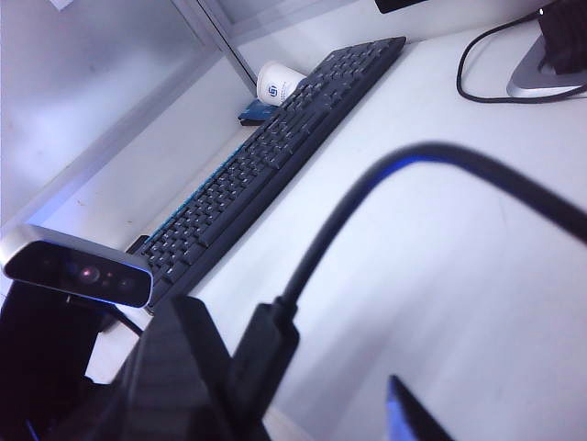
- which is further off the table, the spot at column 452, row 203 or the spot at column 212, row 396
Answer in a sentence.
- The spot at column 212, row 396 is higher.
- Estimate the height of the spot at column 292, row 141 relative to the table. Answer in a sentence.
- Its height is 2.2 cm.
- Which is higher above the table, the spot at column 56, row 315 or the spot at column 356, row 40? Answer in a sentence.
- It's the spot at column 56, row 315.
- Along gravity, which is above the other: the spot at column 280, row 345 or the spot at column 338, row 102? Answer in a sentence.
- It's the spot at column 280, row 345.
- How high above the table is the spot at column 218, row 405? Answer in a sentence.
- Its height is 13.9 cm.
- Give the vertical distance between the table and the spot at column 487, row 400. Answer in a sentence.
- It's 0.0 cm up.
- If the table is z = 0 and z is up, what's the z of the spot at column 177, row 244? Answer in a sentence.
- Its height is 2.2 cm.
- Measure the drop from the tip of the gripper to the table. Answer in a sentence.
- I'd estimate 14.3 cm.
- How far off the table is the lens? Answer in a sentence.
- It's 21.3 cm up.
